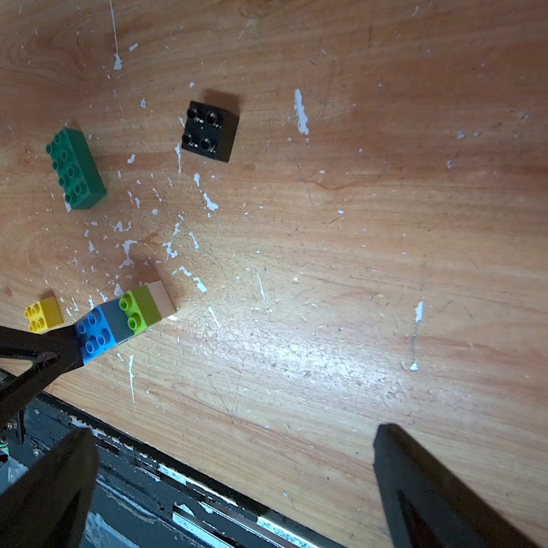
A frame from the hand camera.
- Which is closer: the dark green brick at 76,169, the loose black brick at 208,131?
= loose black brick
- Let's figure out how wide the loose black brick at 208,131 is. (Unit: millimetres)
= 37
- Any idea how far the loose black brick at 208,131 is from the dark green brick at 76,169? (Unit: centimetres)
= 14.4
